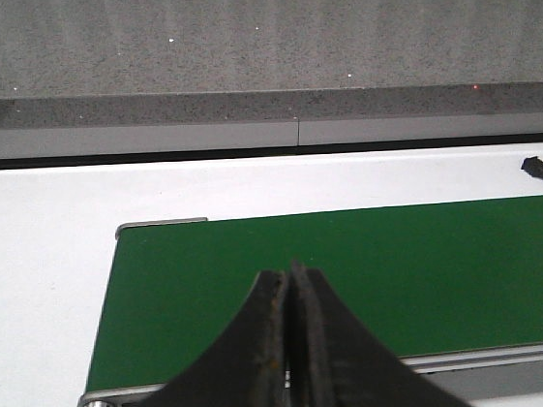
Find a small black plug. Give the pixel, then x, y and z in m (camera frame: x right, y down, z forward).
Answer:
[537, 168], at (0.321, -0.043, 0.567)

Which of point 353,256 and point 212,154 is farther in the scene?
point 212,154

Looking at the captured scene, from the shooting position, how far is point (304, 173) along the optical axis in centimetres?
58.7

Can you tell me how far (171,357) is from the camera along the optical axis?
0.33m

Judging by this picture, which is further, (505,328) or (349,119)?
(349,119)

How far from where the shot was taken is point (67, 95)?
543mm

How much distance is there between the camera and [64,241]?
50.4cm

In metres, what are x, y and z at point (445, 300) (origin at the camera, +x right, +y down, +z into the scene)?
(0.131, 0.073, 0.357)

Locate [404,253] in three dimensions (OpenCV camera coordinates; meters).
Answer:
(0.110, 0.041, 0.393)

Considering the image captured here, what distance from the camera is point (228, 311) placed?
0.35m

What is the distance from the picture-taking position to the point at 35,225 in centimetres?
52.3

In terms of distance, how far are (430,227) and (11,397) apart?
36.6 cm

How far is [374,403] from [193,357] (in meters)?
0.28

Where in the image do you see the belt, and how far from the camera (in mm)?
(411, 262), 387 mm

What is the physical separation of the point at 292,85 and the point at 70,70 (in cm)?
27.4

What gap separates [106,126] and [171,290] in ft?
0.93

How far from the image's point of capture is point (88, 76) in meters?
0.58

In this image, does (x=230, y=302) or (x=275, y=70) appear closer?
(x=230, y=302)

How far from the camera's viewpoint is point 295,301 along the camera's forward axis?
0.11 meters
